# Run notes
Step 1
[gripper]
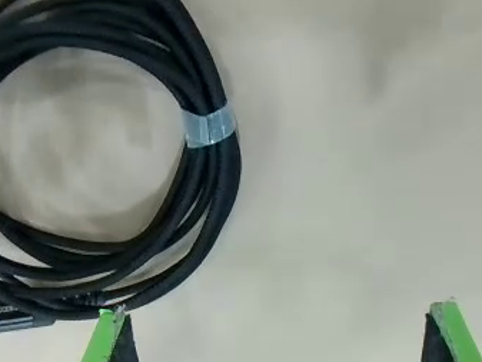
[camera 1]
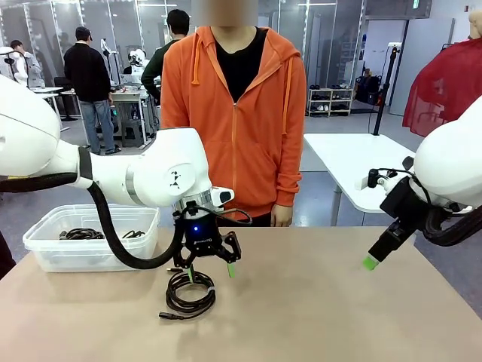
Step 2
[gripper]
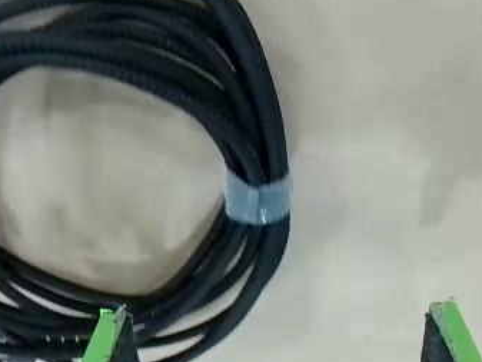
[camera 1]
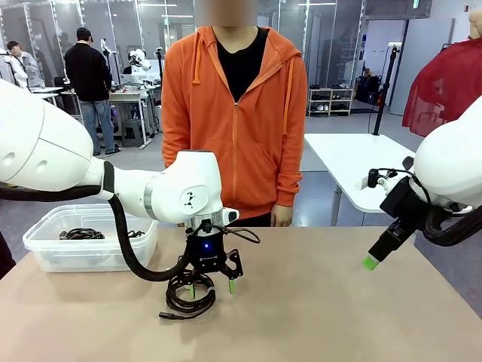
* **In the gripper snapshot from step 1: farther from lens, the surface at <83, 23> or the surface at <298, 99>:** surface at <298, 99>
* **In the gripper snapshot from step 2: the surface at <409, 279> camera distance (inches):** 7.2
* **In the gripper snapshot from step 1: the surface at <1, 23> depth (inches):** 6.6
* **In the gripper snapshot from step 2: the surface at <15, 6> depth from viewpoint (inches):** 4.9
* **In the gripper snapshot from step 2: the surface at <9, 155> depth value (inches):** 6.0
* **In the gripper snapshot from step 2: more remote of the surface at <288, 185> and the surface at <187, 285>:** surface at <187, 285>
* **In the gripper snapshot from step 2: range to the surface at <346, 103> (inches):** 5.7
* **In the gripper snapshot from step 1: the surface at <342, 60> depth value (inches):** 7.8
